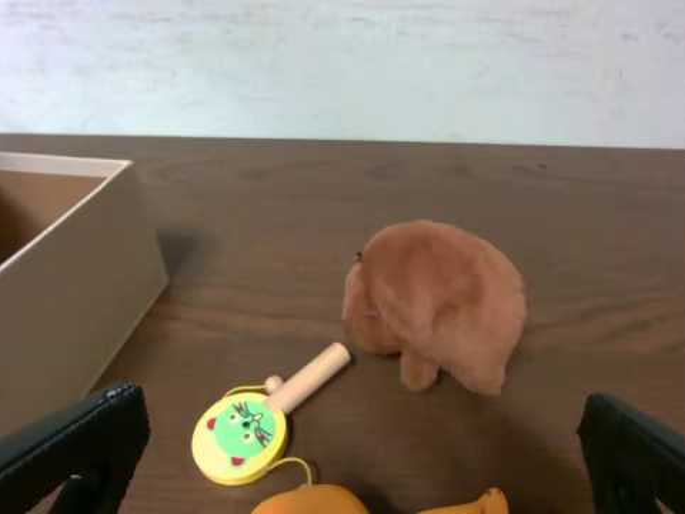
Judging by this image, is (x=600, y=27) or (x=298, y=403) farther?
(x=600, y=27)

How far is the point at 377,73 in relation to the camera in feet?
1.788

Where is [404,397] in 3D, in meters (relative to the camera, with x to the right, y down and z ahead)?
(0.037, 0.083, 0.272)

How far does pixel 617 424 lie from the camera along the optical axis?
0.081 metres

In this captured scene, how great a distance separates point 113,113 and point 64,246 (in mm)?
414

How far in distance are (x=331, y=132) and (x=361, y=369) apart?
378 mm

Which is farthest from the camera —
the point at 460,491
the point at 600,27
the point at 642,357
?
the point at 600,27

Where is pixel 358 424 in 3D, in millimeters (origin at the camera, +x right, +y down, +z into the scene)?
(9, 94, 259)

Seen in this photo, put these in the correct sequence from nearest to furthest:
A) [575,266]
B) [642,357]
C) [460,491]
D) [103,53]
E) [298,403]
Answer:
[460,491] → [298,403] → [642,357] → [575,266] → [103,53]

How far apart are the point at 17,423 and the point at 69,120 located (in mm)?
494

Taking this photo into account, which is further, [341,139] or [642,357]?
[341,139]

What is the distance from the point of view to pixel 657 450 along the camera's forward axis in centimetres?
7.1

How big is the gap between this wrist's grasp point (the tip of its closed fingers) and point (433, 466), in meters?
0.167

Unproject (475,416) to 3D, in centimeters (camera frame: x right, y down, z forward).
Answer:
(7.6, 9.1, 26.1)

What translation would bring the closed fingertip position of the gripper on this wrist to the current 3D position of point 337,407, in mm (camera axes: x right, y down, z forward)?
(-6, 52, 173)

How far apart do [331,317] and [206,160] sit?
308mm

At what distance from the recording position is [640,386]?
0.274m

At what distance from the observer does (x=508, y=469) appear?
0.772 ft

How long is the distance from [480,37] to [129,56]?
41.1 cm

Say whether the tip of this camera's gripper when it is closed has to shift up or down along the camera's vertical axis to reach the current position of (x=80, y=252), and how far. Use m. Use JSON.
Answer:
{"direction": "up", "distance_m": 0.037}

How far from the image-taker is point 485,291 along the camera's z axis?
239 millimetres

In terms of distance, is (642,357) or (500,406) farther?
(642,357)

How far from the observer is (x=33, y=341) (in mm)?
240

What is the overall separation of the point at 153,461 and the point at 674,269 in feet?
1.313

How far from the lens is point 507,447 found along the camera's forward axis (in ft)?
0.803

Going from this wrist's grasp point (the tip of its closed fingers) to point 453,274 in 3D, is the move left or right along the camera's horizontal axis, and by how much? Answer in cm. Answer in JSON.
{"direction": "right", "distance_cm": 5.5}

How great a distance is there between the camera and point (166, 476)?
9.38 inches
